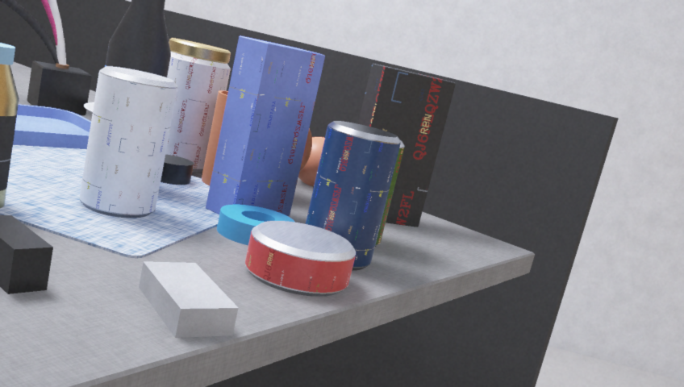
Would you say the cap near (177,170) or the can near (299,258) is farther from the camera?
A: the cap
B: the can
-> A
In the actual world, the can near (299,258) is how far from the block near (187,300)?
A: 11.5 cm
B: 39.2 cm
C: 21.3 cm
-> A
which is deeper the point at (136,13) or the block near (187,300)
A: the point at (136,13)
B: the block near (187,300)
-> A
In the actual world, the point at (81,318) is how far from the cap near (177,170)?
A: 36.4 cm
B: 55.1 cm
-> A
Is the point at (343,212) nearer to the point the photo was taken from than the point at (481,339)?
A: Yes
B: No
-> A
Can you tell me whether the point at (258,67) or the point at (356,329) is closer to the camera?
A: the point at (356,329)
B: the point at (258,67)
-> A
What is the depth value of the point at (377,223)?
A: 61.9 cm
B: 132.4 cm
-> A
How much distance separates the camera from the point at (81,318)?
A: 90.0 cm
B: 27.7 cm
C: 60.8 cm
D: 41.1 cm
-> D
